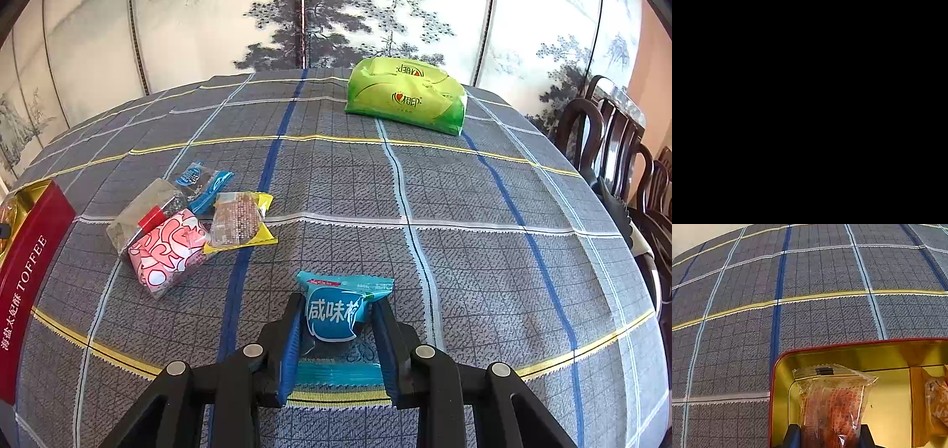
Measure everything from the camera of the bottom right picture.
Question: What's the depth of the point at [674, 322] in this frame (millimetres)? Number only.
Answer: 260

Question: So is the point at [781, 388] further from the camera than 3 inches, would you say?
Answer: yes

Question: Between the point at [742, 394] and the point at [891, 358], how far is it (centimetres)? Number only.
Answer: 13.4

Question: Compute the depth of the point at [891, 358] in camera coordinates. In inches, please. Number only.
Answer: 5.7

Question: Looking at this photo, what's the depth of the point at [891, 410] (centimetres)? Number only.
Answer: 14.5

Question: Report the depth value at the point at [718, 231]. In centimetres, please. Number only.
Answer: 54.8

